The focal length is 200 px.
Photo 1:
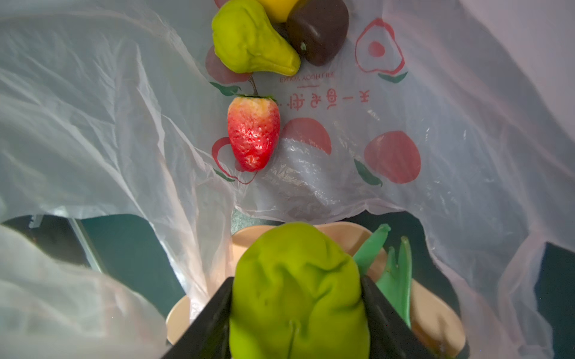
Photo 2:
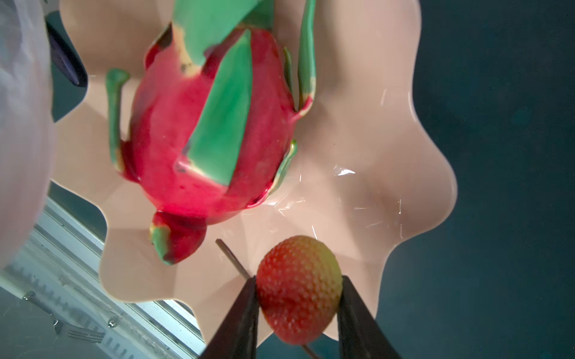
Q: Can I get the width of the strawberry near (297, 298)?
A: 35 millimetres
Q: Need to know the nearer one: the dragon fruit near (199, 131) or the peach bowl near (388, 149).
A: the dragon fruit
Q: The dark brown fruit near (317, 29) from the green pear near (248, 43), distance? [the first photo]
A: 68 millimetres
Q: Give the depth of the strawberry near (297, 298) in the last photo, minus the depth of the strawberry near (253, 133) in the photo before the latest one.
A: -133 millimetres
